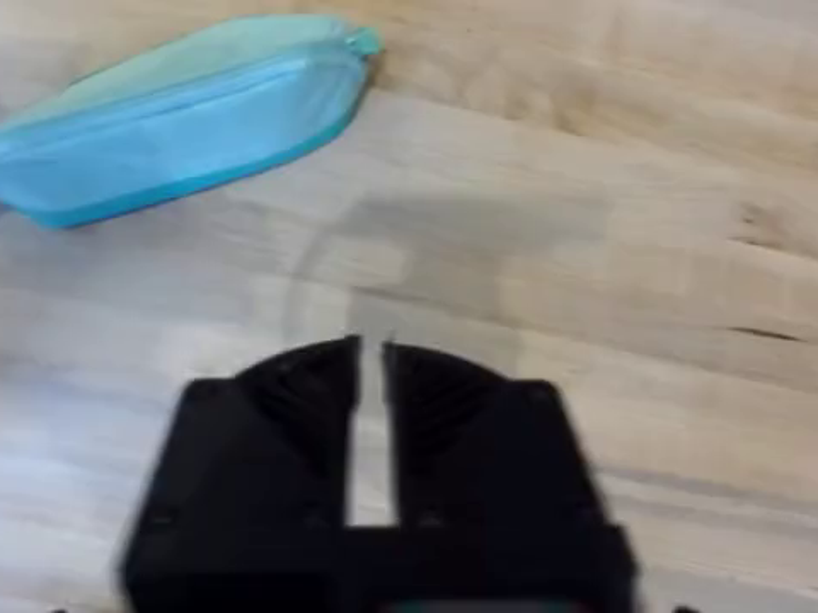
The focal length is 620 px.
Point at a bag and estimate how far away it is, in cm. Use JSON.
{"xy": [215, 108], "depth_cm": 32.7}
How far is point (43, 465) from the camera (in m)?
0.431
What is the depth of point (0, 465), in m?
0.430
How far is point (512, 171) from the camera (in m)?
0.421
